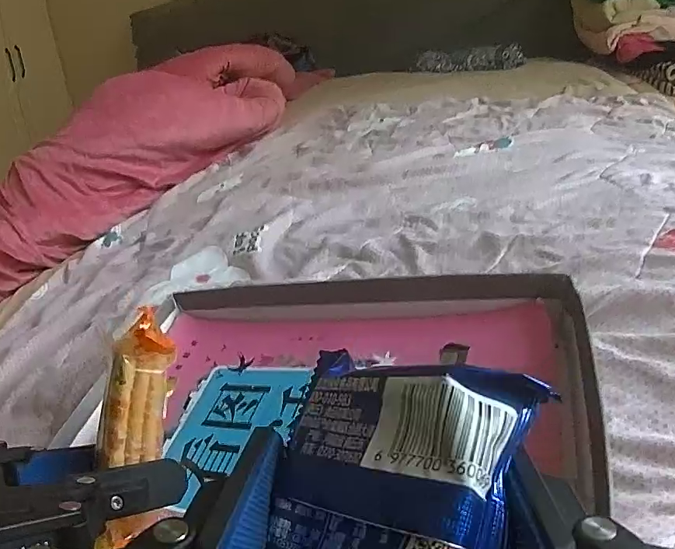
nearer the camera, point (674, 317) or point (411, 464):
point (411, 464)
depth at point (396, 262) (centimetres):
42
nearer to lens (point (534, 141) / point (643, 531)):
point (643, 531)
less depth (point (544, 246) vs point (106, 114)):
point (544, 246)
